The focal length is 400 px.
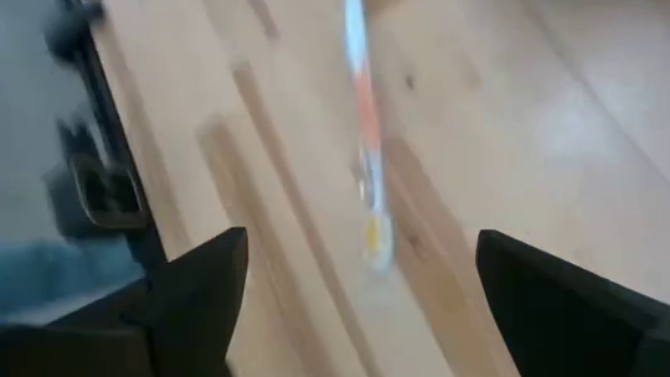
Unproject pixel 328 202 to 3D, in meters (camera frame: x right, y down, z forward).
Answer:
(-0.004, 0.009, 0.247)

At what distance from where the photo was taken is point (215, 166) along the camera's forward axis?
0.275 m

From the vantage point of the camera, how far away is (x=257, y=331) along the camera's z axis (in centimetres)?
25.2

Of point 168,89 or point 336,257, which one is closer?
point 336,257

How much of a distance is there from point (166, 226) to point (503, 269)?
24.6 centimetres

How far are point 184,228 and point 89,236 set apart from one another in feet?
0.187

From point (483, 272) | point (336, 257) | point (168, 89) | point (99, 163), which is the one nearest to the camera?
point (483, 272)

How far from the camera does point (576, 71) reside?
0.696ft

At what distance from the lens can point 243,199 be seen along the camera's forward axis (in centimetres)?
26.5

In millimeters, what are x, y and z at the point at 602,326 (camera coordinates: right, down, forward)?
(43, 22, 66)

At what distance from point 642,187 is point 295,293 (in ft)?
0.627

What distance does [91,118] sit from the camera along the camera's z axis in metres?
0.305

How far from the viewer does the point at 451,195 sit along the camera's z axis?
0.739 feet

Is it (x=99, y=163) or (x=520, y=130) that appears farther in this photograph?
(x=99, y=163)

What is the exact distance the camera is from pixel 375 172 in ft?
0.787

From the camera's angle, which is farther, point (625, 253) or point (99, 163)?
point (99, 163)

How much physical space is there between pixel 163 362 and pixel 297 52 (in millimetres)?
234

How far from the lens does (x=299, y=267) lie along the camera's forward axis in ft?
0.814

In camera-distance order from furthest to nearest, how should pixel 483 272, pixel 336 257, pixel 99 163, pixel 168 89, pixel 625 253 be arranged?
pixel 168 89, pixel 99 163, pixel 336 257, pixel 625 253, pixel 483 272

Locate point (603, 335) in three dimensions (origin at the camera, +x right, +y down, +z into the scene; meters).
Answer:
(0.043, 0.023, 0.065)

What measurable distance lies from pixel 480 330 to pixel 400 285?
0.153ft

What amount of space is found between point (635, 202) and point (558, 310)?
0.531 feet

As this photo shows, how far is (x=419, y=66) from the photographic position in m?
0.238
